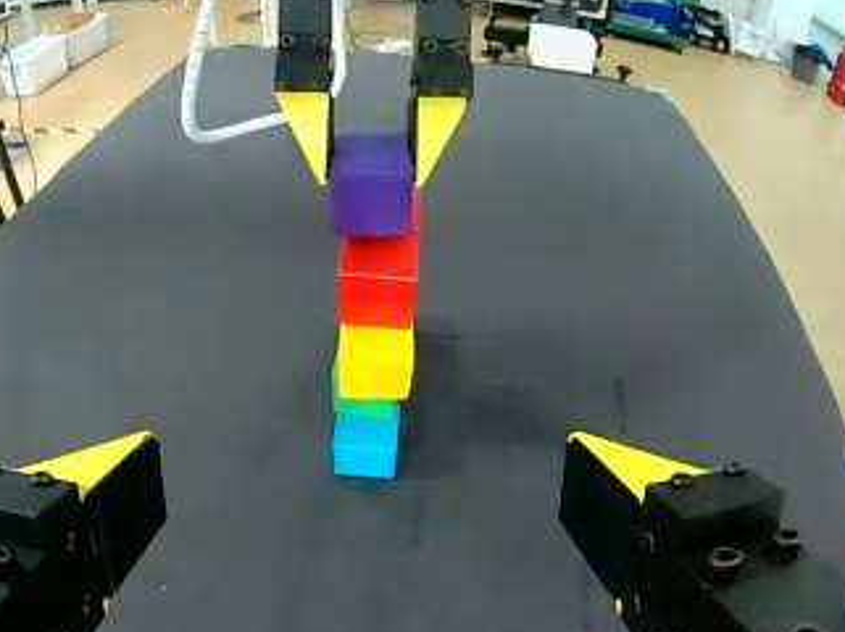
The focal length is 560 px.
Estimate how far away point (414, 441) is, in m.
0.28
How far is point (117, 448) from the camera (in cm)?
9.0
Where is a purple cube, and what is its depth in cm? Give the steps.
Pixel: (372, 183)
Endpoints: (372, 132), (372, 238)
Size in pixels = 238 - 132 = 106 px
Physical size ≈ 4.2 cm
Depth = focal length · physical size / size in pixels = 560 · 4.2 / 106 = 22.2 cm
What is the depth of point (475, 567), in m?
0.23
